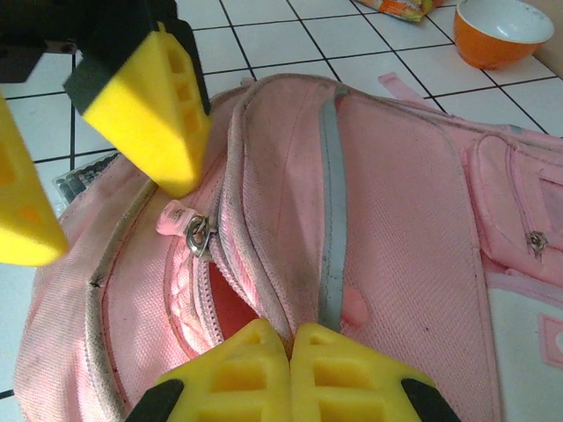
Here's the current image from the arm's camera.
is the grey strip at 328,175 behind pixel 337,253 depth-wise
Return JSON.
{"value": true}
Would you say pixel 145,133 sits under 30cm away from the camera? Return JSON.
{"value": true}
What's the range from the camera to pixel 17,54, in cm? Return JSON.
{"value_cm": 12.9}
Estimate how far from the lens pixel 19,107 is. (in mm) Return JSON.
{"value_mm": 357}
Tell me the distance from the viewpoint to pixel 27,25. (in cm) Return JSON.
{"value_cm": 12.3}
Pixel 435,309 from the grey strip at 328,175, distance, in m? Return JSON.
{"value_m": 0.074}
